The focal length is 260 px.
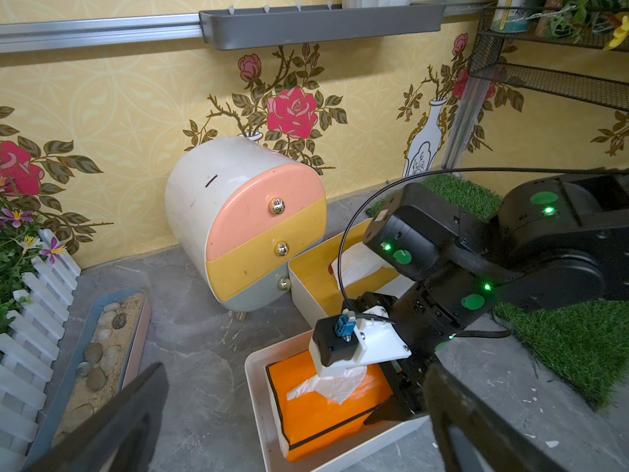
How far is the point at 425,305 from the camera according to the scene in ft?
0.850

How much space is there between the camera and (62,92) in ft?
1.264

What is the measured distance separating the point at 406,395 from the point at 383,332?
0.068 metres

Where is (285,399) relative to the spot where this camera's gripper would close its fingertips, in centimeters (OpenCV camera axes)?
(-2.5, 12.2, 19.9)

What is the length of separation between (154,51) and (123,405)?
1.732ft

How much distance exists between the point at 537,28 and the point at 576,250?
606mm

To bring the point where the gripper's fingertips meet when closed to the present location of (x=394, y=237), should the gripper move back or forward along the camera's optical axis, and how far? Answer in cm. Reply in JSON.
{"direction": "forward", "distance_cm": 13.8}

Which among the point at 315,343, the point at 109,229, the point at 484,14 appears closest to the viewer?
the point at 315,343

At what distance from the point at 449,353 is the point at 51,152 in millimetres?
742

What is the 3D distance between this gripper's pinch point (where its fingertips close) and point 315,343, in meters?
0.166

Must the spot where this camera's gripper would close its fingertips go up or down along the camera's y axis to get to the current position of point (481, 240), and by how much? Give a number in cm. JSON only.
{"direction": "up", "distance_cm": 4.5}

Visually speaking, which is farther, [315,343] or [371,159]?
[371,159]

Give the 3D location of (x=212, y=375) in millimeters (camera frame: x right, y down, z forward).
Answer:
(-159, 203, 403)

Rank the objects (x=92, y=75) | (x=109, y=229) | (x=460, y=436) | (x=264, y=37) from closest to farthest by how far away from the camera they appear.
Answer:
1. (x=460, y=436)
2. (x=264, y=37)
3. (x=92, y=75)
4. (x=109, y=229)

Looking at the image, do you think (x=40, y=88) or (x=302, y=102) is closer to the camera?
(x=40, y=88)

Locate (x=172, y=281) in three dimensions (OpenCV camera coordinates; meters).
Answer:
(-0.299, 0.088, 0.531)

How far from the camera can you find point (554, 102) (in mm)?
658

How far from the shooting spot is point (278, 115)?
22.81 inches

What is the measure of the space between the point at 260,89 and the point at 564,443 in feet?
2.296

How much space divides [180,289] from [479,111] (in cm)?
92.5

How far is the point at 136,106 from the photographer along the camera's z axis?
1.454 ft

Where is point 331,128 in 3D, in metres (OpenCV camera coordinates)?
(0.041, -0.254, 0.663)

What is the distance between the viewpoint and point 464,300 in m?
0.236

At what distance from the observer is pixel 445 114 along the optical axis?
818mm

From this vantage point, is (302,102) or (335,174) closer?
(302,102)

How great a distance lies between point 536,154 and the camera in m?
0.717

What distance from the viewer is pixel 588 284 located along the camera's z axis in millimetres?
182
